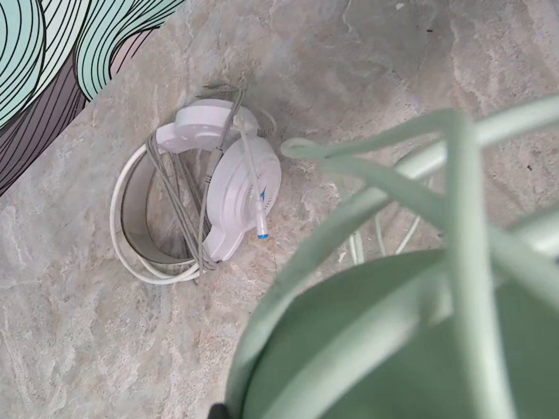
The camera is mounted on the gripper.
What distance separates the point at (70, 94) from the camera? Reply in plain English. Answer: Roughly 53.2cm from the viewpoint.
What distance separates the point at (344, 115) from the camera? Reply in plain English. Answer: Roughly 41.4cm from the viewpoint.
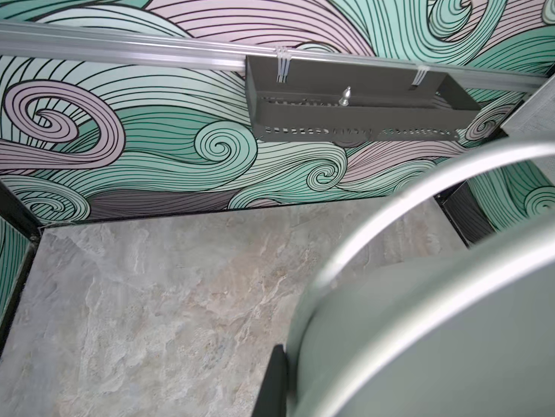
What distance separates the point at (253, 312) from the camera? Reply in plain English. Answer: Roughly 56.5cm from the viewpoint.
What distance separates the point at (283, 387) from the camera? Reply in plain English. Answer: Roughly 7.0cm from the viewpoint.
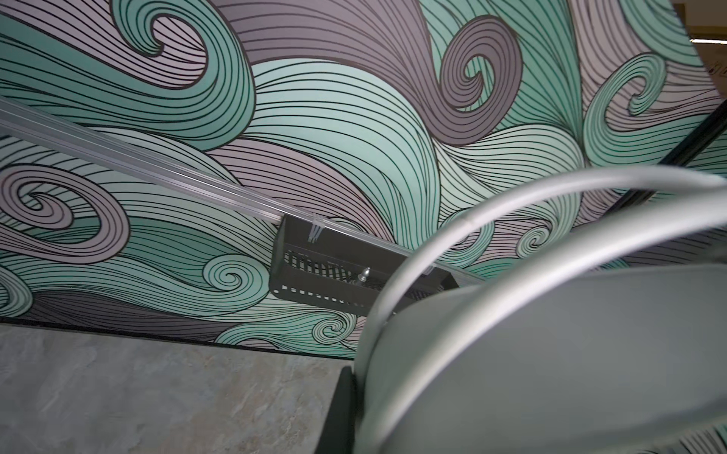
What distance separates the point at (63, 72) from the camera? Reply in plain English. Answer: Roughly 31.5cm from the viewpoint.
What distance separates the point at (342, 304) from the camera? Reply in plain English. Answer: Roughly 41.5cm from the viewpoint.
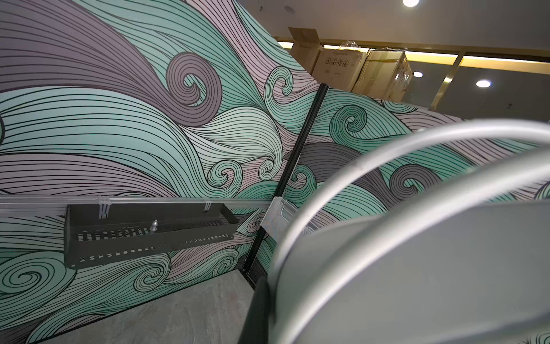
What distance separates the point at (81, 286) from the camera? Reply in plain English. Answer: Roughly 54.4cm from the viewpoint.
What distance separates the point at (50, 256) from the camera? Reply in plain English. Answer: Roughly 46.9cm from the viewpoint.
